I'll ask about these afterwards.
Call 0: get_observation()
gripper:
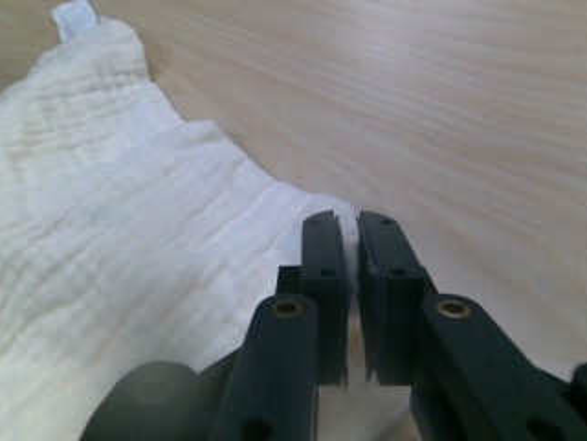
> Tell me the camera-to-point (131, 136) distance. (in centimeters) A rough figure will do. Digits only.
20
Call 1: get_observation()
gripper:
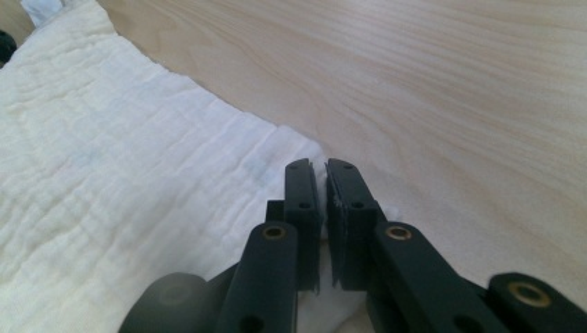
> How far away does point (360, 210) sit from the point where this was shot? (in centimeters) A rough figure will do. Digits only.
7
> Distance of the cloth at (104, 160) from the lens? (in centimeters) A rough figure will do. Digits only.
14
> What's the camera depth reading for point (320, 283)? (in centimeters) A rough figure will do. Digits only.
8
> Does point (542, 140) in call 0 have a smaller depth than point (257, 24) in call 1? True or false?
True
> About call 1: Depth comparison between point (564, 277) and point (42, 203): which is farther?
point (42, 203)
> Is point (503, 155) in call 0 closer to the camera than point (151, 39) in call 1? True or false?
True
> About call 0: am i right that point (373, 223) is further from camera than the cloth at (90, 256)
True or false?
False
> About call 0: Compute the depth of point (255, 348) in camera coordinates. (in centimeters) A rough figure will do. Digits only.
6
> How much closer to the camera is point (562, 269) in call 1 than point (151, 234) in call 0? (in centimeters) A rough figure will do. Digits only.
8
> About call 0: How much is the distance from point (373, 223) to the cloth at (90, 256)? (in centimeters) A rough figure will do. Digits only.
12
